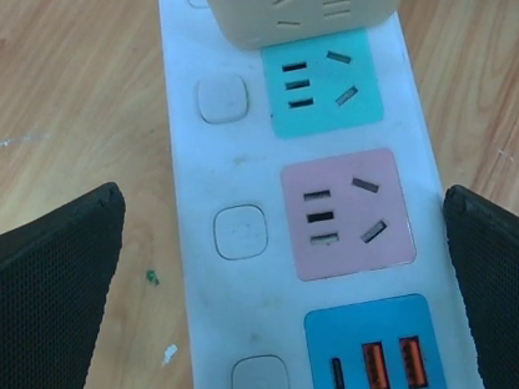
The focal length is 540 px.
[request] Does the socket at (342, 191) span less than 6 cm in width? Reply YES or NO.
[reply] YES
[request] To be centred horizontally in the shot, must the socket move to the right or to the left?
[reply] Left
[request] What camera-frame translation would place the long white power strip at (331, 339) exactly where the socket at (342, 191) is (left/right, up/down, forward/back)?
[reply] Right by 0.4 cm, then up by 3.8 cm, then forward by 1.2 cm
